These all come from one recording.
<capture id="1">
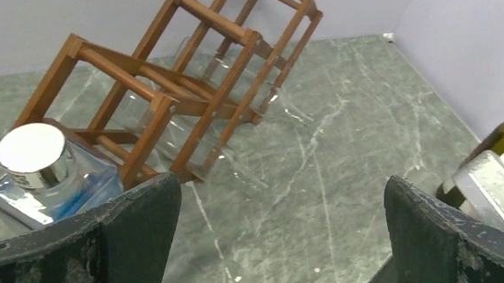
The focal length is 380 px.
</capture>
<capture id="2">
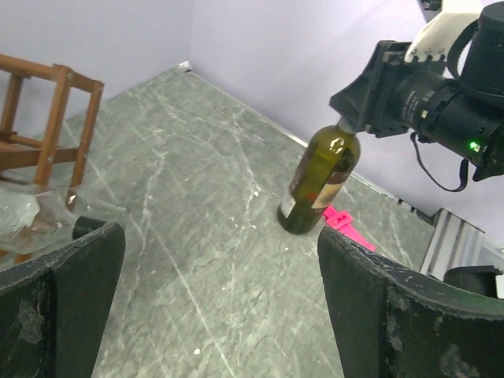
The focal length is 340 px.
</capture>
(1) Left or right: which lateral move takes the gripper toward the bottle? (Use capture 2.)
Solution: Right.
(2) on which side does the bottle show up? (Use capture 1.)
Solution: Left.
